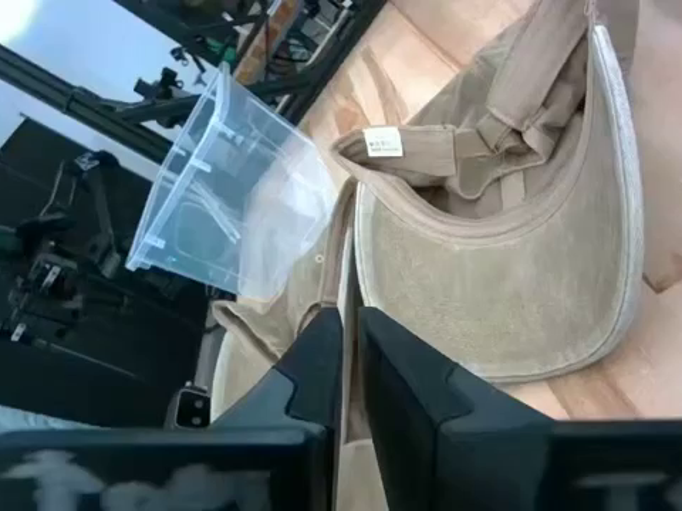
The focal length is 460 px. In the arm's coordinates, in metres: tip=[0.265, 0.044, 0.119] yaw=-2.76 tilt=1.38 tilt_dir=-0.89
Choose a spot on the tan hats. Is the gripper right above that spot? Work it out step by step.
Tan hats: pixel (500, 256)
Spot straight below the gripper: (674, 475)
Offset right in the image ~ -0.015 m
Offset up in the image ~ 0.120 m
Image right, in the arm's axes = (cos(yaw), sin(yaw)) = (cos(-2.76), sin(-2.76)) = (-0.928, -0.372)
Image up, in the arm's axes = (-sin(yaw), cos(yaw)) = (0.372, -0.928)
Move = offset right * image right + offset up * image up = -0.015 * (-0.928, -0.372) + 0.120 * (0.372, -0.928) = (0.059, -0.106) m
New position = tip + move = (0.265, 0.044) + (0.059, -0.106) = (0.324, -0.062) m
Length of the move = sqrt(0.059**2 + (-0.106)**2) = 0.121 m
Lined up (within 0.02 m)? 0.121 >= 0.02, so no
